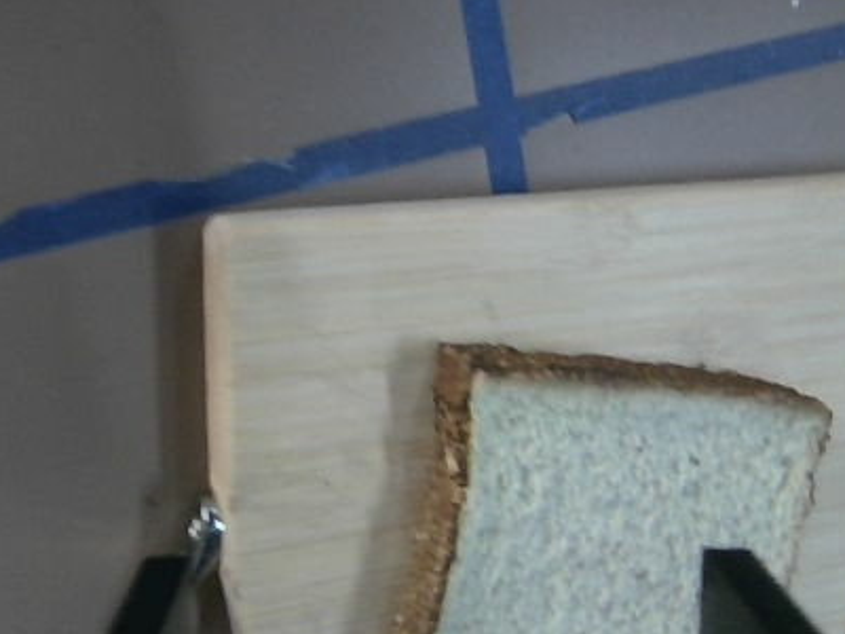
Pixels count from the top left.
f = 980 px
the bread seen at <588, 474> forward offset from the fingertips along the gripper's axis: 6.4 centimeters.
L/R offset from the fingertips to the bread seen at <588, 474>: Right: 3.8 centimeters.
